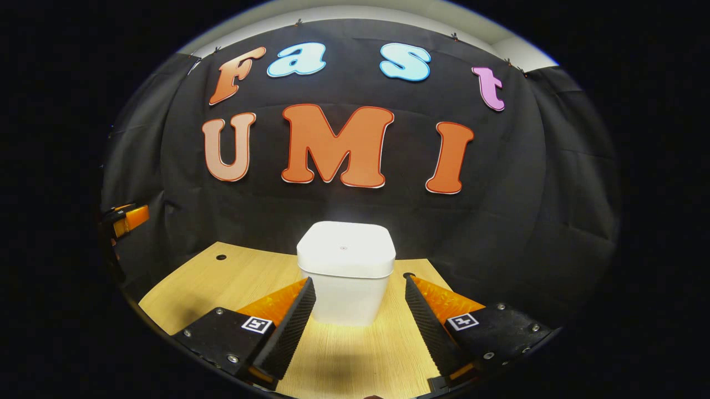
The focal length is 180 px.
Which is nearer in depth, the wooden desktop located at [222, 282] or the white garbage bin located at [346, 271]?
That would be the white garbage bin.

Say how far the spot at pixel [262, 311] is from the spot at pixel [490, 158].
It's about 30.4 inches.

Please report the distance between the lens and the spot at pixel [396, 230].
It's about 25.5 inches away.

I'd like the distance from the camera to the spot at pixel [268, 260].
The camera is 24.6 inches from the spot at pixel [268, 260].

How far back from the lens is the spot at pixel [305, 265]?
It's about 11.3 inches away.

Estimate the real-world distance between the spot at pixel [396, 230] and the white garbage bin located at [346, 271].
~15.8 inches

